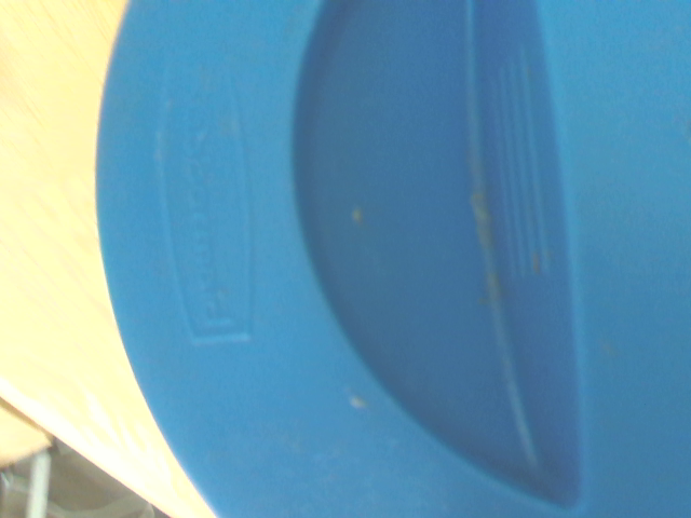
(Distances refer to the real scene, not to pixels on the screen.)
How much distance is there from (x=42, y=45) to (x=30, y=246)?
0.404 feet

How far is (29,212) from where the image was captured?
35.4 cm

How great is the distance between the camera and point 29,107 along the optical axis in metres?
0.31

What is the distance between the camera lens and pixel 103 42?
0.30m

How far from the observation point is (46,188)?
1.135ft

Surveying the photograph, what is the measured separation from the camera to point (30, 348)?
16.82 inches

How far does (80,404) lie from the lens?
47.3 cm

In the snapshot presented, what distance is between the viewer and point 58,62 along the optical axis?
0.30 meters

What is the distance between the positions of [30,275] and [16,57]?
0.14 metres

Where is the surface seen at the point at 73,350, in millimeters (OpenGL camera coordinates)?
(-180, -64, -435)

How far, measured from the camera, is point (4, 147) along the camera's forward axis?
1.066 ft

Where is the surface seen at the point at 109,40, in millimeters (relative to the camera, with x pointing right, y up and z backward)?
(-107, 96, -298)

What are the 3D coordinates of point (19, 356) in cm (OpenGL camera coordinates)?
(-21.3, -6.8, -43.1)

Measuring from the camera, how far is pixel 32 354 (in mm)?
432
